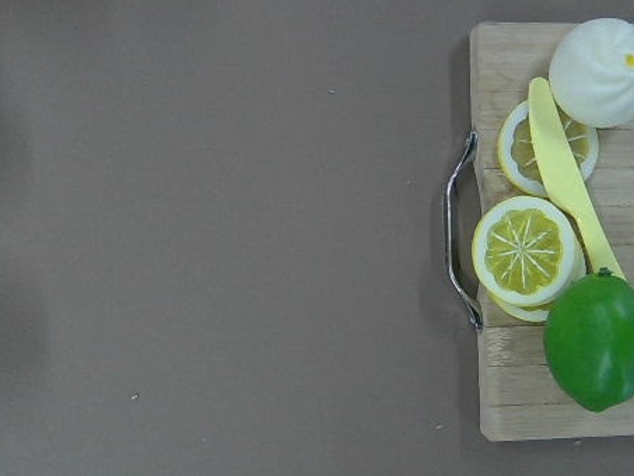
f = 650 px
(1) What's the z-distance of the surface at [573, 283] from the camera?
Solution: 13.6 in.
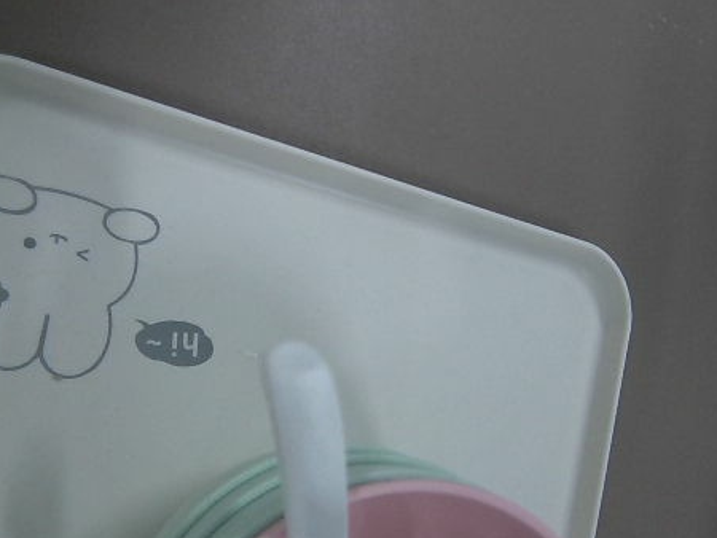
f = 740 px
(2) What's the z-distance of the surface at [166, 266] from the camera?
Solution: 10.4 in.
